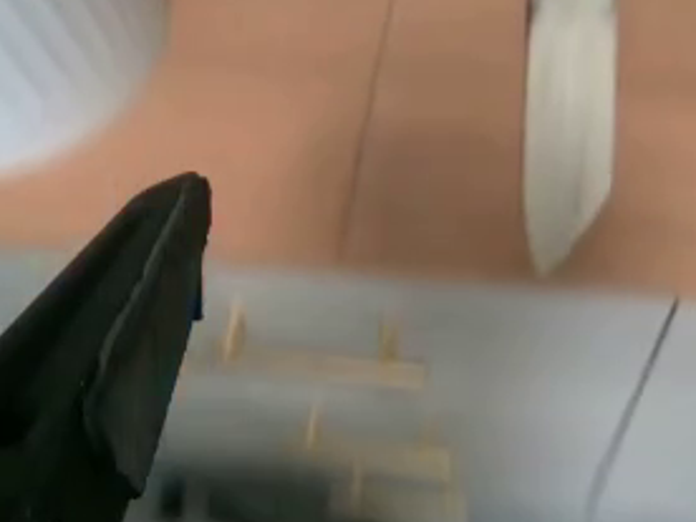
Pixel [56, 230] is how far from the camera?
390 millimeters
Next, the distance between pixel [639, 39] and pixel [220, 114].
205 millimeters
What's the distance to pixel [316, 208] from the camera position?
375 millimeters
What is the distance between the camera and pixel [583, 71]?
366 millimeters
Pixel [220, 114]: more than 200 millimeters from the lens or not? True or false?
True
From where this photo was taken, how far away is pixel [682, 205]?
350 millimeters
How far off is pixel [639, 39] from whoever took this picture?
385 millimeters
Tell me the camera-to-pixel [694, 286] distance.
340 millimeters
